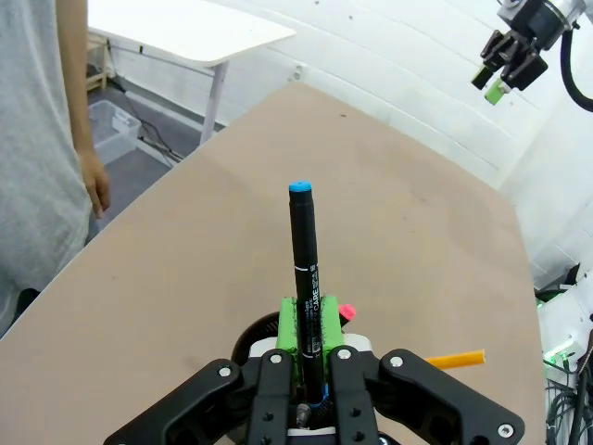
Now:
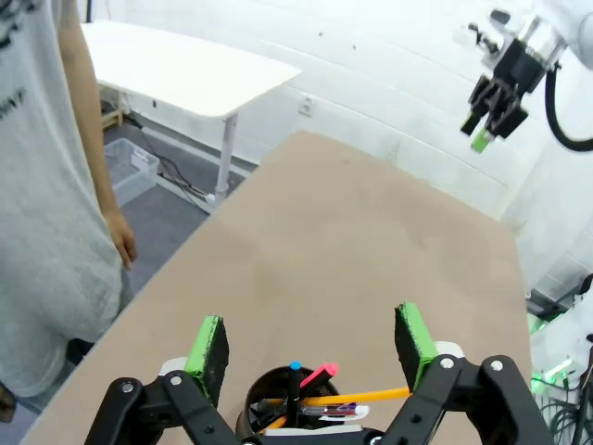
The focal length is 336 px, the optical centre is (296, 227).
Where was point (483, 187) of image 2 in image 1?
[473, 168]
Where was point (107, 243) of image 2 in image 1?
[76, 180]
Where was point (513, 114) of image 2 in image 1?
[533, 64]
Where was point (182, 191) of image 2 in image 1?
[162, 155]
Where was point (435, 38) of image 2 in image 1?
[434, 13]
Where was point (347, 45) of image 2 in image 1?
[344, 15]
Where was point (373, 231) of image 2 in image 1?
[373, 183]
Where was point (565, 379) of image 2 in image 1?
[565, 361]
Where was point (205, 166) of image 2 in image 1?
[187, 131]
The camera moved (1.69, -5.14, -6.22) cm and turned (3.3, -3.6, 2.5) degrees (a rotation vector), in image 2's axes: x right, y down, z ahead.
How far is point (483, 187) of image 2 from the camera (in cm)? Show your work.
In image 1: (473, 168)
Lens distortion: too large to triangulate
Estimated depth ≈ 163.9 cm
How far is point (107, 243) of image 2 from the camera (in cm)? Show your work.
In image 1: (76, 180)
Lens distortion: too large to triangulate
Estimated depth ≈ 44.6 cm
